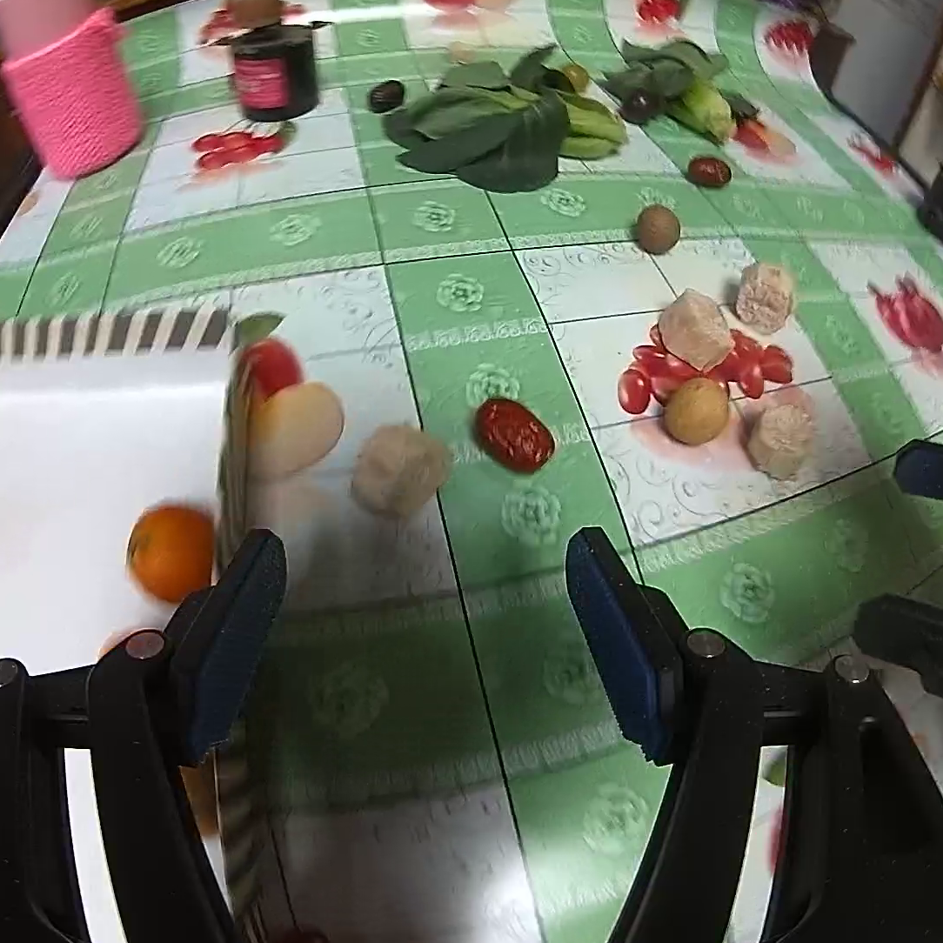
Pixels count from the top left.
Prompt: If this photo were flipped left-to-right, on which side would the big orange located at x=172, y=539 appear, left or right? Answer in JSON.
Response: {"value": "right"}

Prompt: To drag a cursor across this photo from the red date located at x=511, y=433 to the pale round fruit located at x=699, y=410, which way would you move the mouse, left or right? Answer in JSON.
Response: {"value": "right"}

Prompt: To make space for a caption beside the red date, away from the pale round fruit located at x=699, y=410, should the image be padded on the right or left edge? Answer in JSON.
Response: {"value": "left"}

